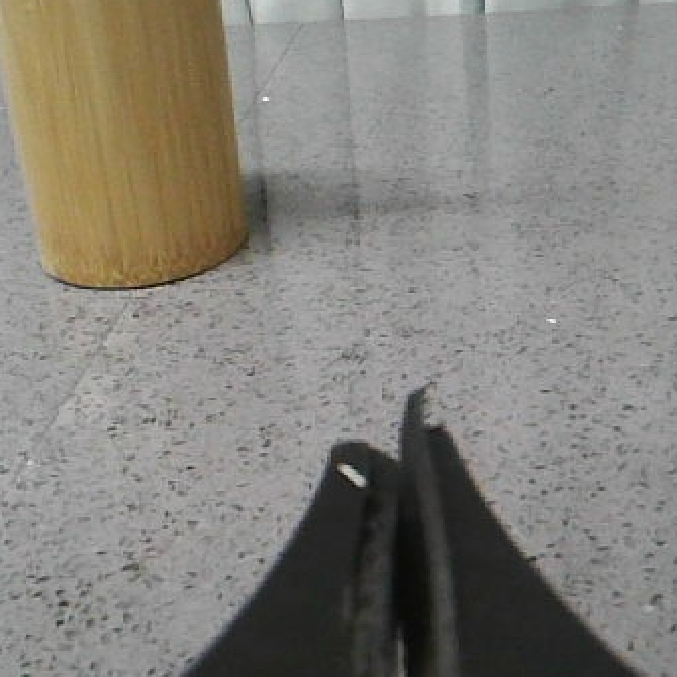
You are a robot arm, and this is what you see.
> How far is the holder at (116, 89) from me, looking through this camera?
334mm
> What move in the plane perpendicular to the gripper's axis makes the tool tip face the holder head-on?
left 92mm / up 1mm
